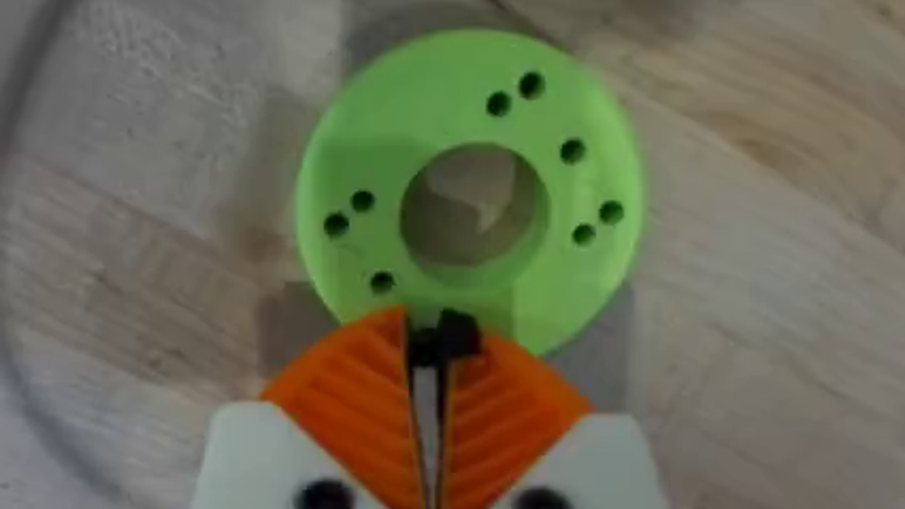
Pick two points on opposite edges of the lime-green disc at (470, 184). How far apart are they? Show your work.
Real size ≈ 8.4 cm
Edge pixels: (306, 157), (642, 213)
Size in pixels = √((642 − 306)² + (213 − 157)²) = 341 px
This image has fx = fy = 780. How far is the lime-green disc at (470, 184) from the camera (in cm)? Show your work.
Depth = focal length × real size / size in pixels = 780 × 8.4 / 341 = 19.2 cm
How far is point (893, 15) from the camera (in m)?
0.20
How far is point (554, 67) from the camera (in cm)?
18.1
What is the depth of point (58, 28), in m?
0.19
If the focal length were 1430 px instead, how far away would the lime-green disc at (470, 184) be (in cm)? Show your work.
Depth = focal length × real size / size in pixels = 1430 × 8.4 / 341 = 35.2 cm
